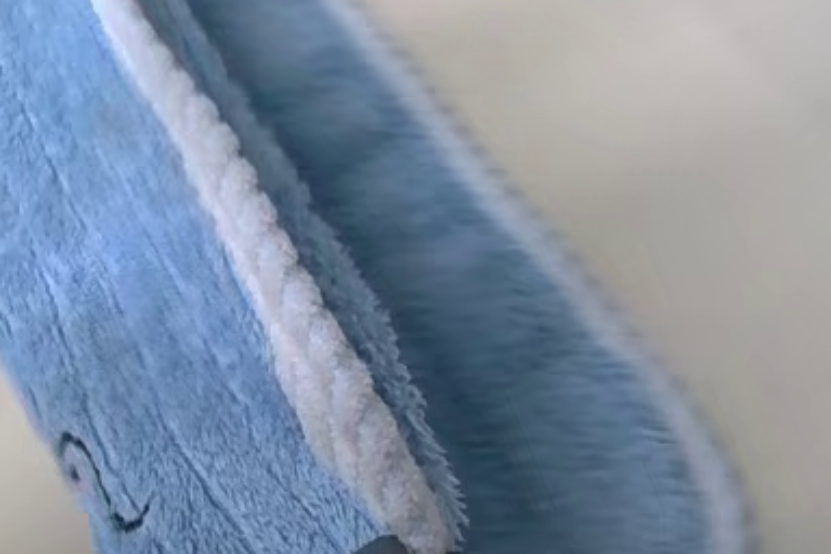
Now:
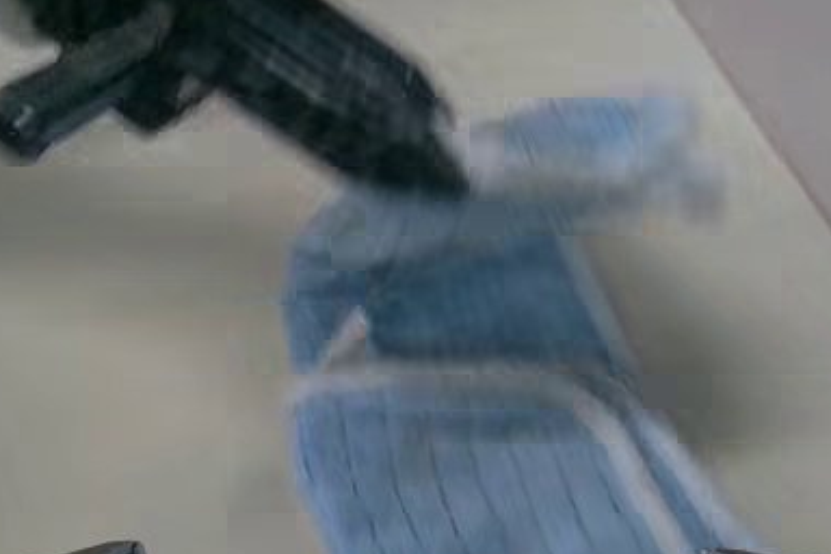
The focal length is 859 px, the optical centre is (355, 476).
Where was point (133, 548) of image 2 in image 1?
on the gripper
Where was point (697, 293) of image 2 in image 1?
out of view
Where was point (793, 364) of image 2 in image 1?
out of view
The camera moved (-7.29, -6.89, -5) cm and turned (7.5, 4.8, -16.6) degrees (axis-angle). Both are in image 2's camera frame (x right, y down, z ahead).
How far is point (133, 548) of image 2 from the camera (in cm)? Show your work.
In image 1: it moves with the camera, so can't triangulate
Depth by eye ≈ 9.8 cm
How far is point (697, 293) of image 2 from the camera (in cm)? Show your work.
In image 1: out of view, so can't triangulate
Depth by eye ≈ 30.2 cm
